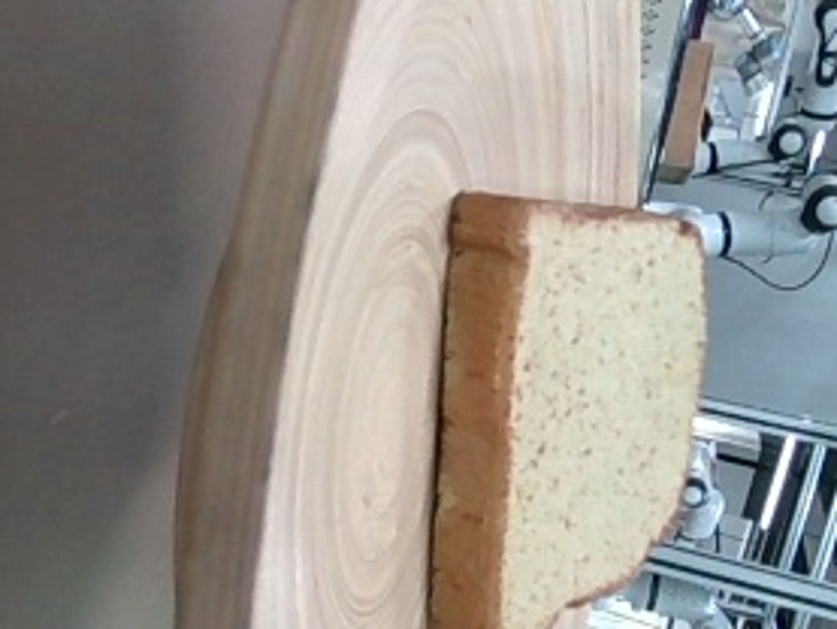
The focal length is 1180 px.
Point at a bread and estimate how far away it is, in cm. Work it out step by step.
Position in the image: (575, 306)
Opposite edges: (557, 614), (583, 209)
Apparent size = sqrt((583 - 557)**2 + (614 - 209)**2) = 406 px
Physical size ~ 8.7 cm
Depth = focal length * physical size / apparent size = 1180 * 8.7 / 406 = 25.3 cm
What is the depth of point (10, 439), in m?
0.33
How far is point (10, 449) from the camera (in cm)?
32.7
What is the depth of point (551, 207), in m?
0.23
